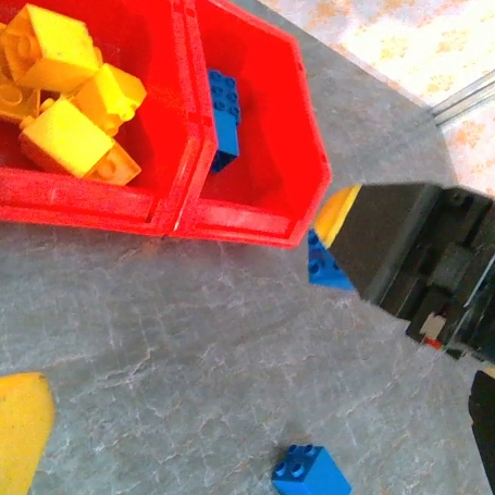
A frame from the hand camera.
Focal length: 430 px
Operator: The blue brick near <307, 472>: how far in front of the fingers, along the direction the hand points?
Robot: About 115 millimeters, forward only.
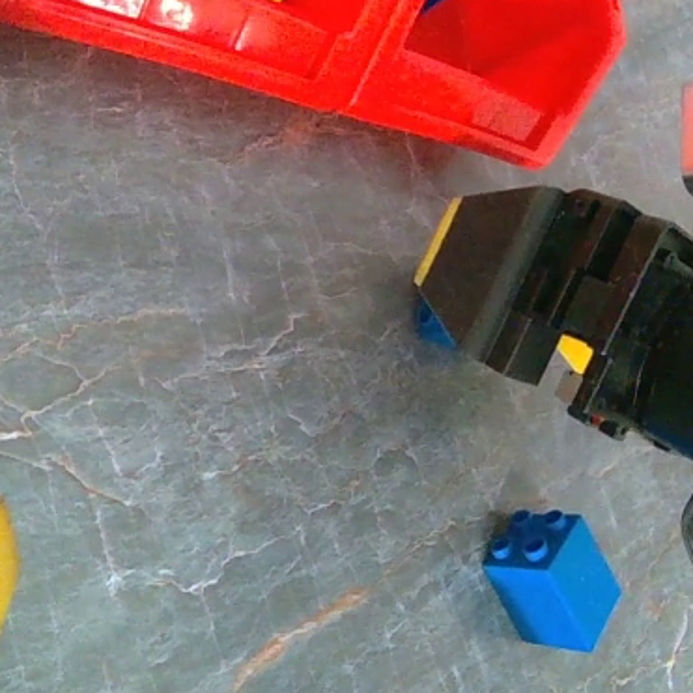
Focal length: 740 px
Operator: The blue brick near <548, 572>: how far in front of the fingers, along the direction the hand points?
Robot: About 122 millimeters, forward only.
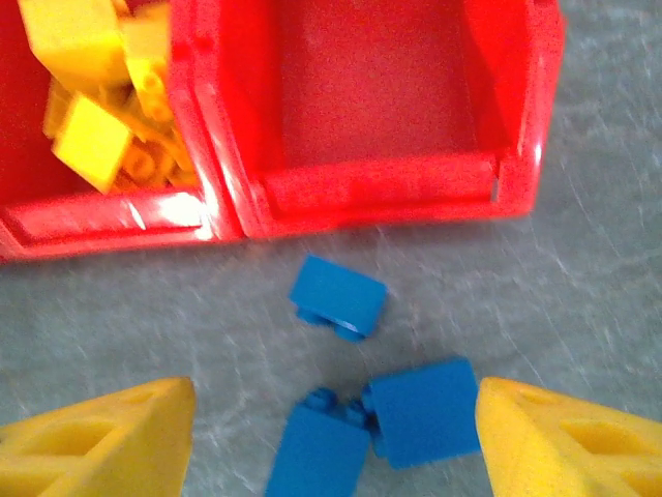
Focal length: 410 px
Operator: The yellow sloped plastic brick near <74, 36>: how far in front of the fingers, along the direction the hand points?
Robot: About 135 millimeters, forward only.
